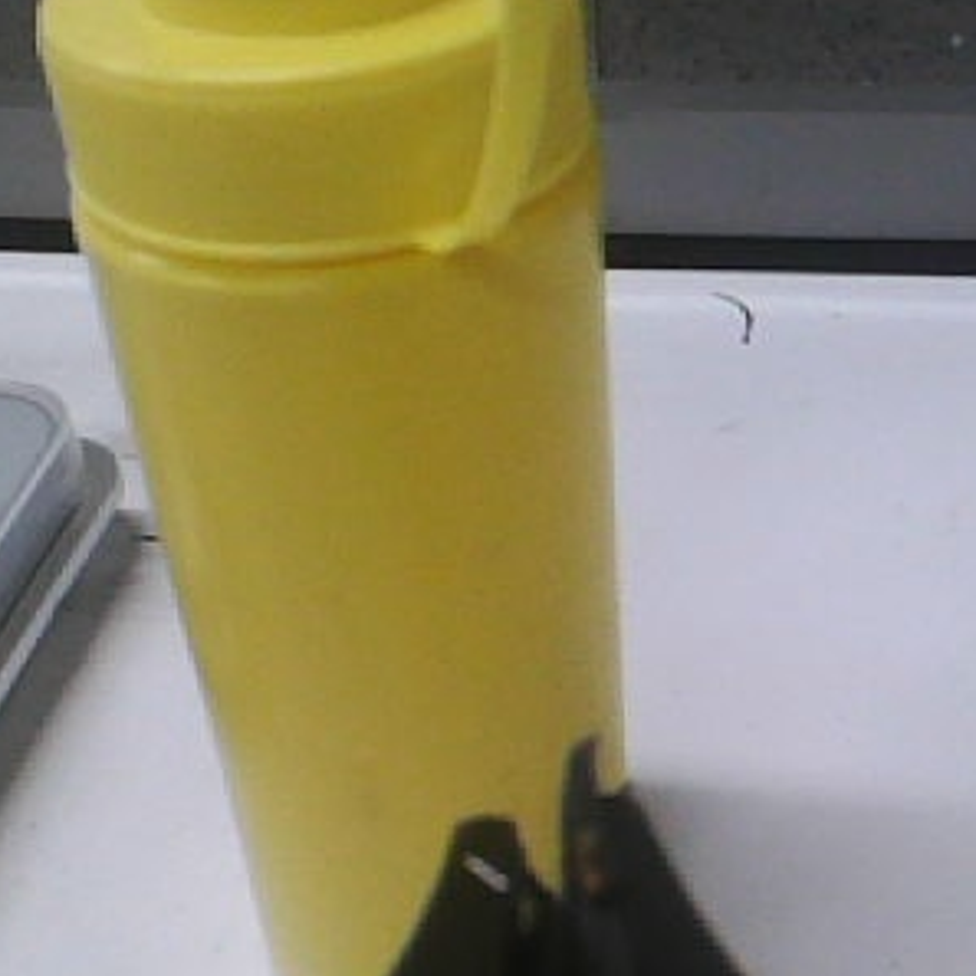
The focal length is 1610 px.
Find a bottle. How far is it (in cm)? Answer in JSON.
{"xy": [320, 64], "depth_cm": 15.6}
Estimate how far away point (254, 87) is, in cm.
15.5
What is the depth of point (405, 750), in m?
0.205
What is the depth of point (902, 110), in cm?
42.2
